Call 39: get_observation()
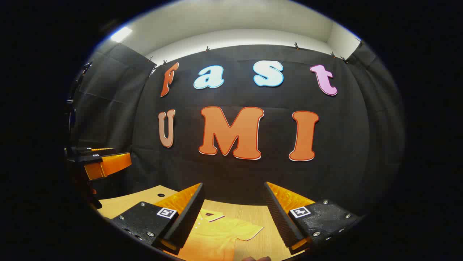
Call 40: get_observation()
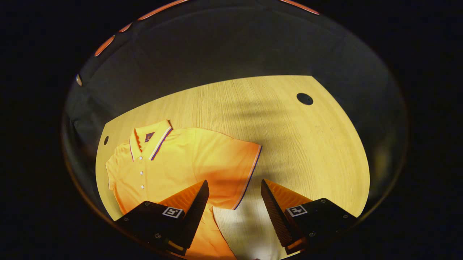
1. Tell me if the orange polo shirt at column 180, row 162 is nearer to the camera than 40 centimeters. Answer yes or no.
Yes
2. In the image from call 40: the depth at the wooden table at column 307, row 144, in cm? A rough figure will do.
Somewhere near 20 centimeters.
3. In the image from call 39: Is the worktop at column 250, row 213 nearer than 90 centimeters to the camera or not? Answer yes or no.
Yes
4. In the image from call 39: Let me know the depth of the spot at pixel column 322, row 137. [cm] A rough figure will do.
Maybe 50 centimeters.
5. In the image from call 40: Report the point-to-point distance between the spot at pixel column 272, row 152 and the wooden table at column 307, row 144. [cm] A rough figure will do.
Straight line: 8 centimeters.
